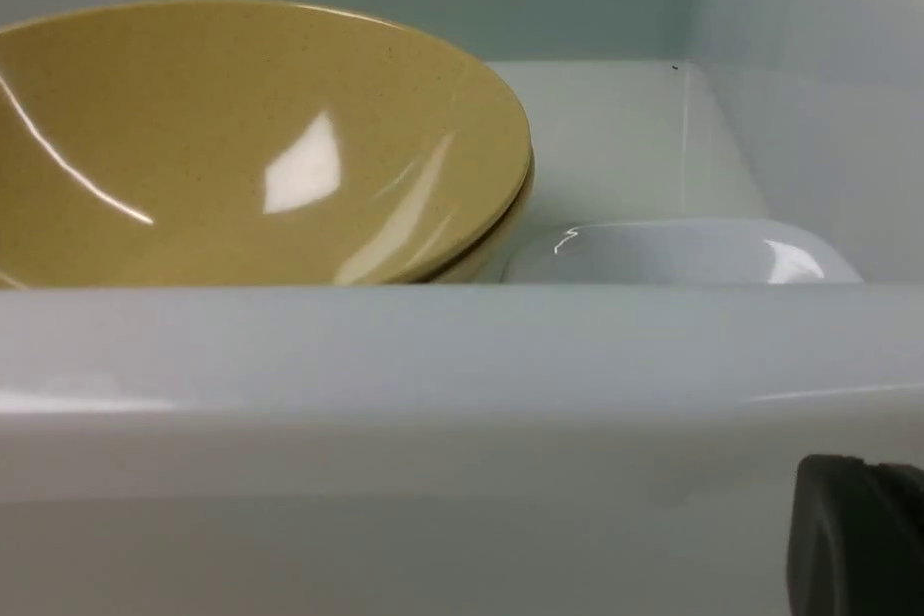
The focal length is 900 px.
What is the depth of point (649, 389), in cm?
12.8
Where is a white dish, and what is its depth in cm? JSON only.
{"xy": [687, 251], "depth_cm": 32.7}
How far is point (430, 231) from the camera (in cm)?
32.5
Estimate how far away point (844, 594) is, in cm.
8.6
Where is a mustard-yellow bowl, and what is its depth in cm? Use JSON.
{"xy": [185, 141], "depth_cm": 37.0}
